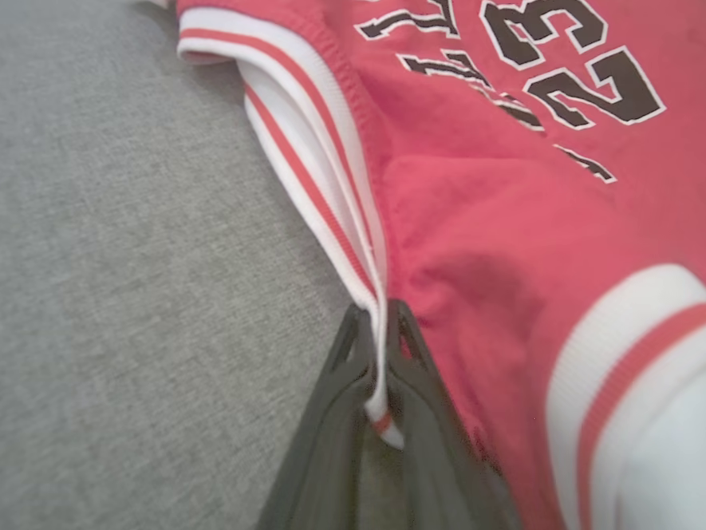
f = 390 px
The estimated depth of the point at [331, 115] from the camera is 0.113 m.
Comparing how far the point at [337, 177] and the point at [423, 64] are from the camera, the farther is the point at [423, 64].
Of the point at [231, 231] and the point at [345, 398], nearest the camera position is the point at [345, 398].
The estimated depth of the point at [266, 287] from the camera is 0.105 m.
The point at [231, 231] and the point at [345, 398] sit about 0.062 m from each other.
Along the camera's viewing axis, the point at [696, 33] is 0.242 m out.
